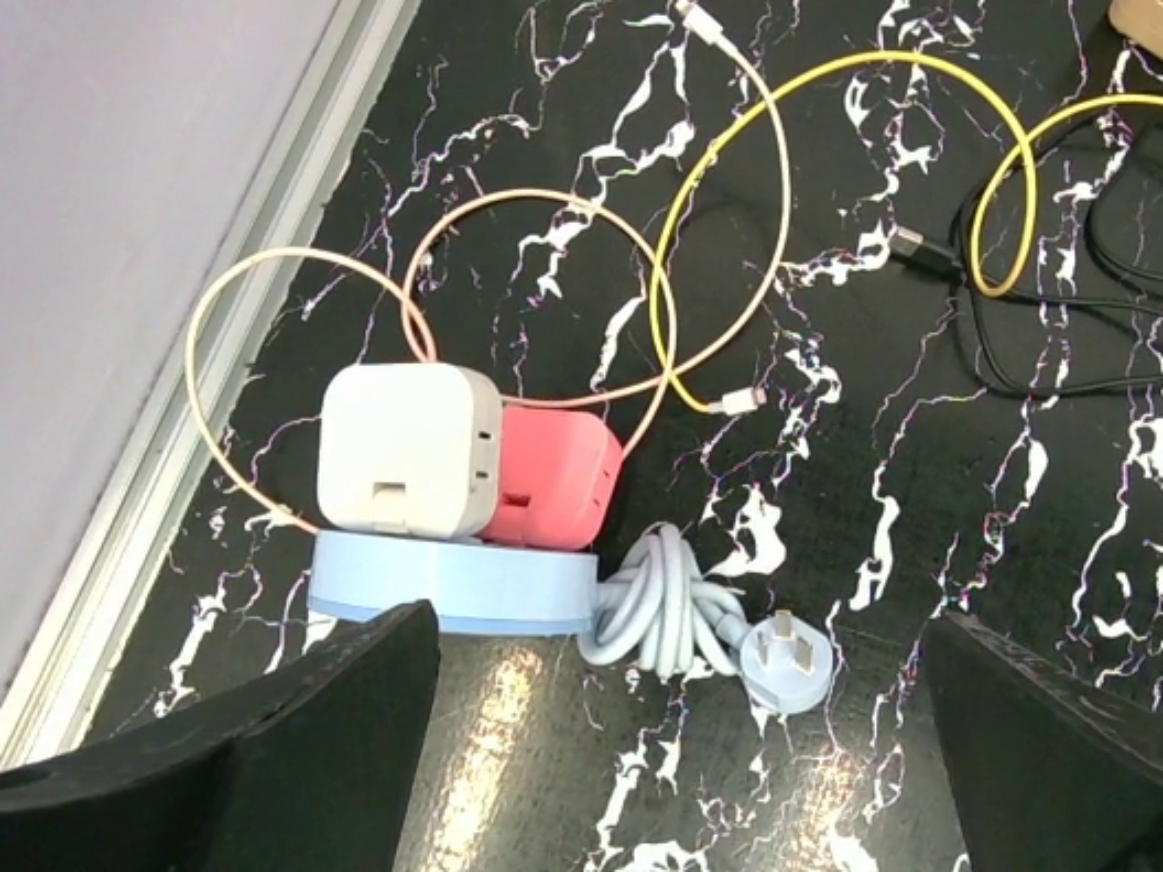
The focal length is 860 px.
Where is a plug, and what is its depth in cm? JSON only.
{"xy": [785, 652], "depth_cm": 32.8}
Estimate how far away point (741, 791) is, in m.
0.36
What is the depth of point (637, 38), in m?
0.41
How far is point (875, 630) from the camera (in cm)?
37.1
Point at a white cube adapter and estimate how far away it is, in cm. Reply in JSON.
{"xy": [412, 430], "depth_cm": 27.7}
